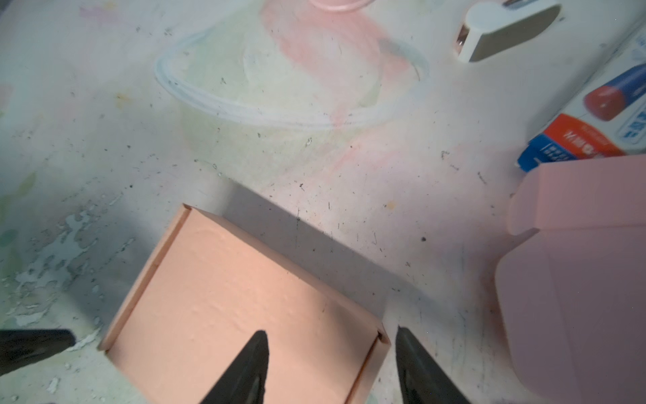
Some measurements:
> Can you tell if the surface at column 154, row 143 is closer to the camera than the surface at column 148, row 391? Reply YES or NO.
NO.
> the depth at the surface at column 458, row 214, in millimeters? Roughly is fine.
165mm.
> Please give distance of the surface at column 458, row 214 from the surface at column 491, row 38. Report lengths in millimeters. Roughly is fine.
123mm.
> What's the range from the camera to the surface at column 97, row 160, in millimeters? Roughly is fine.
235mm.
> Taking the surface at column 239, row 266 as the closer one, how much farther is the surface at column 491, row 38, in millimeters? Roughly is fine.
25mm.
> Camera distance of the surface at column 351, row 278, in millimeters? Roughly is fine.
169mm.
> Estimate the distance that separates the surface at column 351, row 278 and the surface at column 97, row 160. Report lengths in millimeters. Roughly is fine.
281mm.
